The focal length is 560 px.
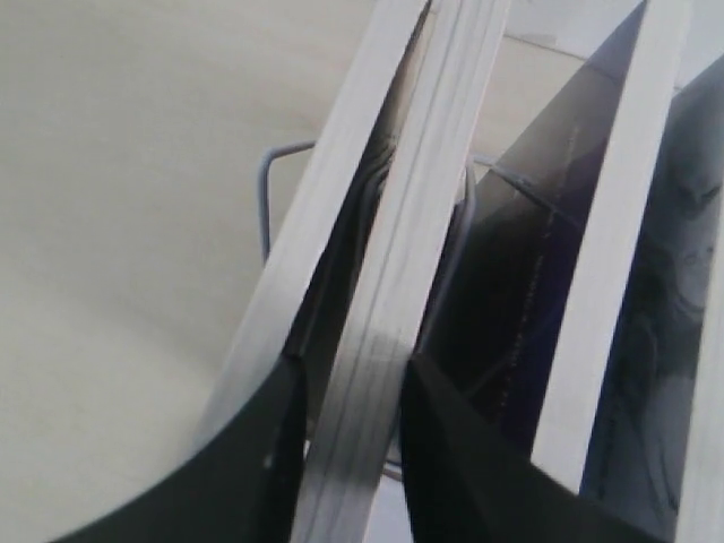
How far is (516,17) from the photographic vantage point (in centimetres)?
35.9

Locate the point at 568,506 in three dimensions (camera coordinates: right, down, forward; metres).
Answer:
(0.025, 0.031, 0.068)

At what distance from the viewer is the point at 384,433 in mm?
112

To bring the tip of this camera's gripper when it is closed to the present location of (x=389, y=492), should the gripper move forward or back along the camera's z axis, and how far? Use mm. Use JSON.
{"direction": "forward", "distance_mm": 186}

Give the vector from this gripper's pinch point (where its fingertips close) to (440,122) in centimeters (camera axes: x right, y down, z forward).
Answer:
(1.9, -6.1, 0.9)

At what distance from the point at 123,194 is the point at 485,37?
0.942 feet

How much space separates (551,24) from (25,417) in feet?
1.302

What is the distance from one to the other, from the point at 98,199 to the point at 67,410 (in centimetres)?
12.9

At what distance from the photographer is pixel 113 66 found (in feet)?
1.246

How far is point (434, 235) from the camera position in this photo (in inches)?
4.77

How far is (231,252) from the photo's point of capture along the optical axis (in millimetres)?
347

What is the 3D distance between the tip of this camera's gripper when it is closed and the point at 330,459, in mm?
15

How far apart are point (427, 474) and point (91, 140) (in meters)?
0.350

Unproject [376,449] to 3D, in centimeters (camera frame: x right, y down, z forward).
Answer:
(0.3, 4.0, 11.1)

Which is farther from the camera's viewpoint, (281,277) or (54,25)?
(54,25)

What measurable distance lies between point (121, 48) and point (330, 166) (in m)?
0.323

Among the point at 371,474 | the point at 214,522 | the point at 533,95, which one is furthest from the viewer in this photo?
the point at 533,95

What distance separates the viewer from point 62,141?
36.9 cm

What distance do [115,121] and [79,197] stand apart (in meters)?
0.055

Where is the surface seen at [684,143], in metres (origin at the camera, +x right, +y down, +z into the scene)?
(0.083, -0.027, 0.145)

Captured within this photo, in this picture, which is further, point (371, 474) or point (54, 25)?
point (54, 25)

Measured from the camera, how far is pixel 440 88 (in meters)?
0.132

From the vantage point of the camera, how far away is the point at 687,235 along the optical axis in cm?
13.3

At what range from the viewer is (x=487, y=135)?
1.169 feet

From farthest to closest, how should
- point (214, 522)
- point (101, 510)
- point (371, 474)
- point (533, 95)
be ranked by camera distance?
point (533, 95), point (101, 510), point (371, 474), point (214, 522)

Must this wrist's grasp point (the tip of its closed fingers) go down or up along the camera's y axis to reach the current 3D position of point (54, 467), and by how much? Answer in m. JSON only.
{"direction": "down", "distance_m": 0.094}

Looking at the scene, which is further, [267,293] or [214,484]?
[267,293]
